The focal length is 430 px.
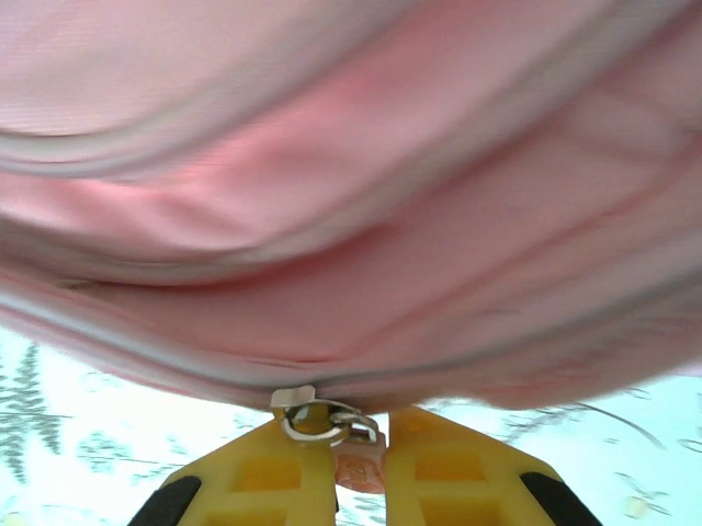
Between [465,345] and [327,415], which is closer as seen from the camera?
[327,415]

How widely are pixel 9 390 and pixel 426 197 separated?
17.7cm

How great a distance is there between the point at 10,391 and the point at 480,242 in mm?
188

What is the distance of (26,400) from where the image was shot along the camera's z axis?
0.548 ft

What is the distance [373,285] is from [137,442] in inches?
4.46

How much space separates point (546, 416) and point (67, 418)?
183 mm

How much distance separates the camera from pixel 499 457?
67mm

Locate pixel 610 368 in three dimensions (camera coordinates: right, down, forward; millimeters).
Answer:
(87, 36, 145)

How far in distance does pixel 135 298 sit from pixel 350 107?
9.4 centimetres

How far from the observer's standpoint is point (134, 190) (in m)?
0.14

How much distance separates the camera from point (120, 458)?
0.17 meters

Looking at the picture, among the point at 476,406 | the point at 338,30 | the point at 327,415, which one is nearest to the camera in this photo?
the point at 327,415

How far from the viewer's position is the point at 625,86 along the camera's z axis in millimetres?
129

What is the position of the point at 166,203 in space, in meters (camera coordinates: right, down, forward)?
(-0.061, -0.019, 0.139)

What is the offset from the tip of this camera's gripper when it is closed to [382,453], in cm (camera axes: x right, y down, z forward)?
(0.3, -0.4, -2.3)

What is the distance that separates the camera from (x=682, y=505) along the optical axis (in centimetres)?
15.2

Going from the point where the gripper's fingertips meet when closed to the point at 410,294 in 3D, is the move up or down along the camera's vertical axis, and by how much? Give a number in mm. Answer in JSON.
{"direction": "up", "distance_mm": 26}

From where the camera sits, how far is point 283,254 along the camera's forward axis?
13.4 centimetres

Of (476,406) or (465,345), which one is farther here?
(476,406)

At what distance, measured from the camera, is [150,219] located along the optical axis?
13.9 centimetres

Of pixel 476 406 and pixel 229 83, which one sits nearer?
pixel 229 83

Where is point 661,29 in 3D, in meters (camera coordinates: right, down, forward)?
(0.091, -0.069, 0.125)

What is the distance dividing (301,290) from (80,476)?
0.12 m

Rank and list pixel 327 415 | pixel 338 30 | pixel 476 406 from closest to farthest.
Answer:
pixel 327 415, pixel 338 30, pixel 476 406

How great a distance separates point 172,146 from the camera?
138mm

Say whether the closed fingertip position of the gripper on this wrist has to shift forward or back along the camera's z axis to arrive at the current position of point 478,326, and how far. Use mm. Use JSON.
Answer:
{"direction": "forward", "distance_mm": 39}

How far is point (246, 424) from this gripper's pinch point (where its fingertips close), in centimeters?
8.4
